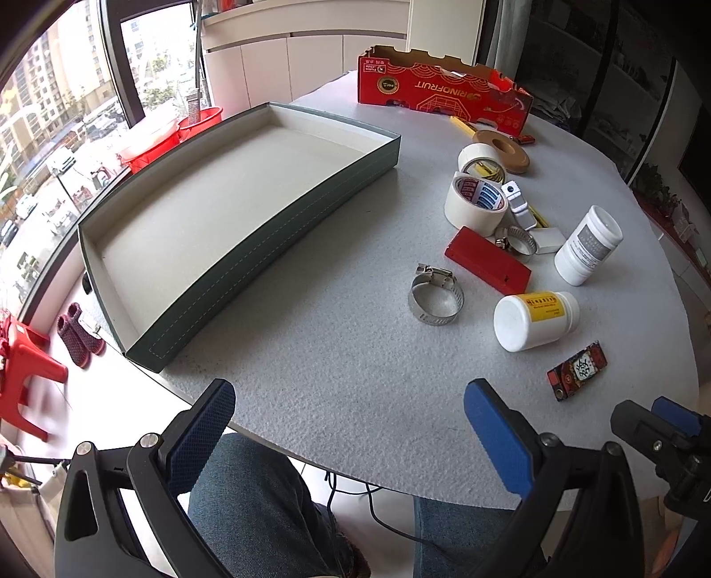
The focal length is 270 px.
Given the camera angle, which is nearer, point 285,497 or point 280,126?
point 285,497

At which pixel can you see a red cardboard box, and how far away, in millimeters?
[445,91], 315 millimeters

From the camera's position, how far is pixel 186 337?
150 mm

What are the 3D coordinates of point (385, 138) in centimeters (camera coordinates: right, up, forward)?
(3.7, 16.6, 23.7)

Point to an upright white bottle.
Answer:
[588, 245]

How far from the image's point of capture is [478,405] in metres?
0.092

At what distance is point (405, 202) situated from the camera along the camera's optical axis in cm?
22.7

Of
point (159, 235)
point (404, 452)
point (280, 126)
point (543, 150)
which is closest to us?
point (404, 452)

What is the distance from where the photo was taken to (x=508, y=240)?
20.3 centimetres

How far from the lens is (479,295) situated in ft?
0.587

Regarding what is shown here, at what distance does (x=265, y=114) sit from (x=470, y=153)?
268 mm

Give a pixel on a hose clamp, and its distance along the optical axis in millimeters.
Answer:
(437,300), 176 millimeters

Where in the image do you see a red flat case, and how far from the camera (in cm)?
(488, 260), 18.2 cm

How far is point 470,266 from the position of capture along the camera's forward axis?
0.183 meters

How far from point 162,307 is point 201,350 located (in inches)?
1.98

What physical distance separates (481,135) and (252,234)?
321mm

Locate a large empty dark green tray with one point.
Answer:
(276, 249)

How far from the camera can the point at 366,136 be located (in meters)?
0.248

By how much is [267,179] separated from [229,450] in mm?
283

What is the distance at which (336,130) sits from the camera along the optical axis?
26.4 cm

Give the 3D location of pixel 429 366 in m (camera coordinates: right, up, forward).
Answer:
(0.047, -0.037, 0.154)

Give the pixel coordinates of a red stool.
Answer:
(22, 369)

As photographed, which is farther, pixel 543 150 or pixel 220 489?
pixel 543 150
